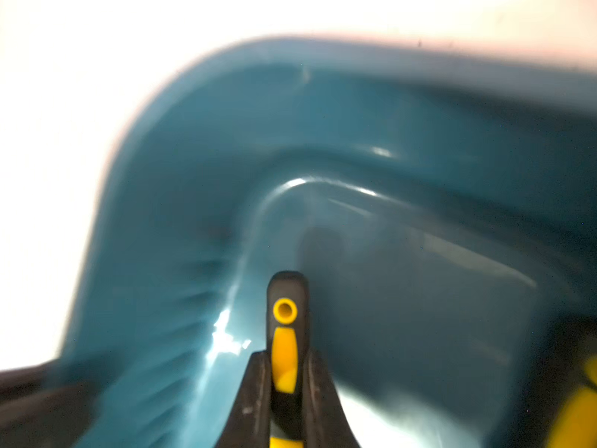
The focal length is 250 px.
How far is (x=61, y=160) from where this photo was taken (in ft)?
0.60

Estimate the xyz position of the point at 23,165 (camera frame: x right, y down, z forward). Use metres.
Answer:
(-0.227, -0.045, 0.203)

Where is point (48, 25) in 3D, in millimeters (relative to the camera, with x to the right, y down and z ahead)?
(-200, -148, 197)

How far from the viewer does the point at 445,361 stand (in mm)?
95

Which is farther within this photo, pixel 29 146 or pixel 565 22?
pixel 29 146

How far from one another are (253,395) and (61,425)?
0.06 m

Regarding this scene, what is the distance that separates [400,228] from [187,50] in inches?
5.78

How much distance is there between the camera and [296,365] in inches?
3.20

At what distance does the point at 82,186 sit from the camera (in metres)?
0.17

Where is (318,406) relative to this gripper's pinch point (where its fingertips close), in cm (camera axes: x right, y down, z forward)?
(0.6, -0.5, -2.8)

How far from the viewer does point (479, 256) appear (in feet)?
0.30

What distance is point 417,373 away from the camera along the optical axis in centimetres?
9.8

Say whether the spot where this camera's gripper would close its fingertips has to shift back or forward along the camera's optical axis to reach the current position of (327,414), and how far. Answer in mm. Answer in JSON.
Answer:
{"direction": "back", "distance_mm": 31}

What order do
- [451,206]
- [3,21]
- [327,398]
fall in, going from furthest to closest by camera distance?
1. [3,21]
2. [451,206]
3. [327,398]

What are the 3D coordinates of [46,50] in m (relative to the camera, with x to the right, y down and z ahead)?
(-0.201, -0.129, 0.196)

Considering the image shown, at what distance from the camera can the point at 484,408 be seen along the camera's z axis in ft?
0.30

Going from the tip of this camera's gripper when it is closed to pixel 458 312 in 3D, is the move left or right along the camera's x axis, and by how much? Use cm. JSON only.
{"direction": "right", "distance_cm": 6.0}

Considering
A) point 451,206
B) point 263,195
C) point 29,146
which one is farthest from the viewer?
point 29,146

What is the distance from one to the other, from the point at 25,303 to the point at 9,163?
11.3 cm

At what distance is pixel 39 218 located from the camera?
192 millimetres

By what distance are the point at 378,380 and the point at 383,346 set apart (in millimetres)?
13

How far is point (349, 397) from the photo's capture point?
0.349 feet

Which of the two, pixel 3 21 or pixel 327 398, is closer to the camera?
pixel 327 398

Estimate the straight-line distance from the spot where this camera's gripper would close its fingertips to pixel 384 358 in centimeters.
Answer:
3.6

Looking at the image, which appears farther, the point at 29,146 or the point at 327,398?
the point at 29,146

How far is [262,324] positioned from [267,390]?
0.05m

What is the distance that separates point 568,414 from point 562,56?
108 millimetres
